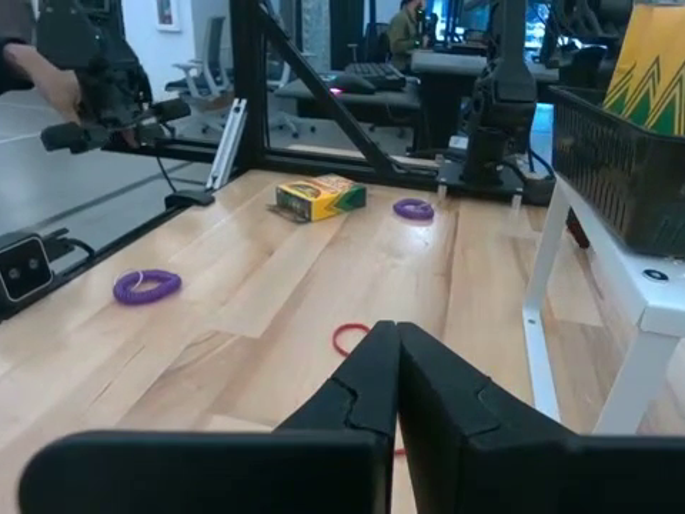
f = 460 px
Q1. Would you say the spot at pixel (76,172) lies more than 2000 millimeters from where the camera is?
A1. Yes

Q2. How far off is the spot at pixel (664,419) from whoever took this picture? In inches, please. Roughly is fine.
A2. Depth: 12 inches.

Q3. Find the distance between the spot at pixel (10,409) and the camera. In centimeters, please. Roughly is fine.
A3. I'd say 29 centimeters.

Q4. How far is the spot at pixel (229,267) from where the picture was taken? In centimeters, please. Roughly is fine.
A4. Looks like 46 centimeters.

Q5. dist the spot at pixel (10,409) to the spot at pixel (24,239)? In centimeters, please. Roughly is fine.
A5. ~15 centimeters

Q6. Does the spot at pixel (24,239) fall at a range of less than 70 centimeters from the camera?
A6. Yes

